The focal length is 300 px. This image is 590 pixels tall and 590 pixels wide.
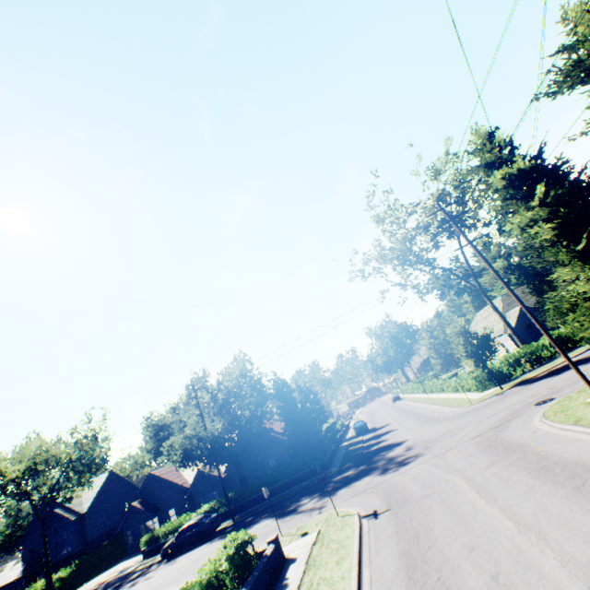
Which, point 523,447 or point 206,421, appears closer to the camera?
point 523,447

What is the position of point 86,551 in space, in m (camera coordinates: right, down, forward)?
(-27.32, 33.59, 38.59)

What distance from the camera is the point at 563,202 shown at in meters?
12.0

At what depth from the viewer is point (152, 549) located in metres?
27.7

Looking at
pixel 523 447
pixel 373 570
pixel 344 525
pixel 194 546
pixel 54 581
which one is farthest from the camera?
pixel 54 581

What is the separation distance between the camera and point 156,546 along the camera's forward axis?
2777 cm

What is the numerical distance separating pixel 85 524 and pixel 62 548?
37.1 ft

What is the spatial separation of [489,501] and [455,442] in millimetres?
7915

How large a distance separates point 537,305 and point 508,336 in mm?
13671

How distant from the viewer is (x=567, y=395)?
14.4 m

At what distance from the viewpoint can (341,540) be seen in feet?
36.4

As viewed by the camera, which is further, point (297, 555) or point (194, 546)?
point (194, 546)

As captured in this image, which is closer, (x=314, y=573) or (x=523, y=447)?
(x=314, y=573)

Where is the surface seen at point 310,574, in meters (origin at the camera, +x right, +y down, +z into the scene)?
(0.50, 9.27, 9.77)

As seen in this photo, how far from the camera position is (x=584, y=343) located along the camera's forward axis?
11922mm

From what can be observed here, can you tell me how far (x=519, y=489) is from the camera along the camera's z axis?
885 centimetres

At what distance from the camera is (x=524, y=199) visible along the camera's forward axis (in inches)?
512

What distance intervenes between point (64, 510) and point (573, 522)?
55534 millimetres

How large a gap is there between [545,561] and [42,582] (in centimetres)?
4601

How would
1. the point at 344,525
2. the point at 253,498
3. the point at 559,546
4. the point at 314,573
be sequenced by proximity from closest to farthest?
1. the point at 559,546
2. the point at 314,573
3. the point at 344,525
4. the point at 253,498

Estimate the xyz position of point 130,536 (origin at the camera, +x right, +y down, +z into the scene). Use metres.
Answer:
(-21.21, 31.08, 38.03)

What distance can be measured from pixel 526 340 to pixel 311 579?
36.4 metres

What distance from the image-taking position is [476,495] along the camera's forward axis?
972 centimetres
